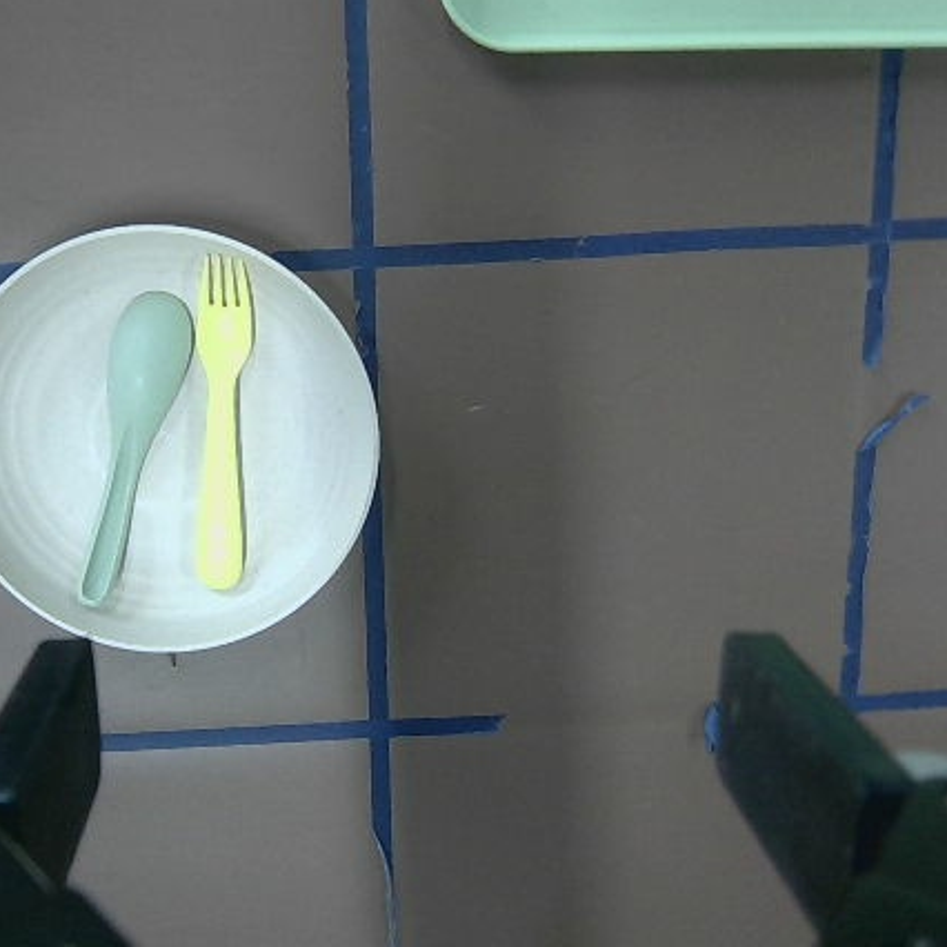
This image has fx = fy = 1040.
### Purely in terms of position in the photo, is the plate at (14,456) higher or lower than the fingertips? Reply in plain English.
The plate at (14,456) is higher in the photo.

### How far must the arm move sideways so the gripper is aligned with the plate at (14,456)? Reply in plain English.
To line the gripper up with the plate at (14,456), it needs to move 16.9 cm to the left.

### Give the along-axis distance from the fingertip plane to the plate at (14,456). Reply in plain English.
The plate at (14,456) lies ahead of the gripper tips, along the gripper axis, by 32.5 cm.

